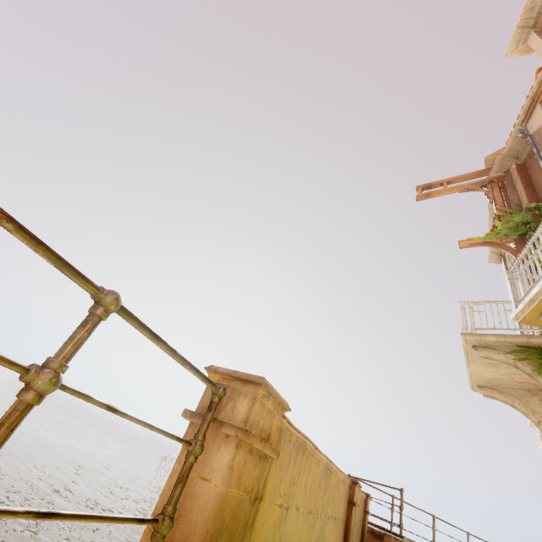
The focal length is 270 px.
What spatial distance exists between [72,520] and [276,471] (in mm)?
1852

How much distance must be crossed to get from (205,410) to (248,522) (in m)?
0.94

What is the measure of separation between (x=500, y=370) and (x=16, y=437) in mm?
70966

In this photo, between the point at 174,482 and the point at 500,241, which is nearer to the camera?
the point at 174,482

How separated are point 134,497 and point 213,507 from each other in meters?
57.0

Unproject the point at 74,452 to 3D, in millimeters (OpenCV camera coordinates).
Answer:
(-40801, 37642, 56156)

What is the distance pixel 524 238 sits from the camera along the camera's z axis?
334 inches

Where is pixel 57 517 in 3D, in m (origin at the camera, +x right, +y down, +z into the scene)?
(-0.80, 0.92, 1.01)

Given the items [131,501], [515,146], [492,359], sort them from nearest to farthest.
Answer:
1. [492,359]
2. [515,146]
3. [131,501]

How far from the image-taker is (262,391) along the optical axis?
1991 millimetres

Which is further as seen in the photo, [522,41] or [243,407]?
[522,41]

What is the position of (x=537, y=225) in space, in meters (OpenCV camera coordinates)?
(7.89, -1.34, 8.02)

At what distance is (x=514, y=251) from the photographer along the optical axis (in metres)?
8.52

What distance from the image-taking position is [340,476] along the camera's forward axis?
4.67 meters

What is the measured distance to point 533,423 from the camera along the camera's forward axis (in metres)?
7.63

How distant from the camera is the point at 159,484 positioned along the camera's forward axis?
6106 centimetres

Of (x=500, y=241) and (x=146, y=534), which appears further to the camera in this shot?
(x=500, y=241)

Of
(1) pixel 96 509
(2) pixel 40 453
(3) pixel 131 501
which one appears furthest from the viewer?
(2) pixel 40 453

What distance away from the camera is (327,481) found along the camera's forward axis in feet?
13.0

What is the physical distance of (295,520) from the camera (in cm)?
290

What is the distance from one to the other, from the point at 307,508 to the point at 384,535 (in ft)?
16.6

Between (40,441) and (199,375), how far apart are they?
7531 centimetres

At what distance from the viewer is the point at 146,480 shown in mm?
59281
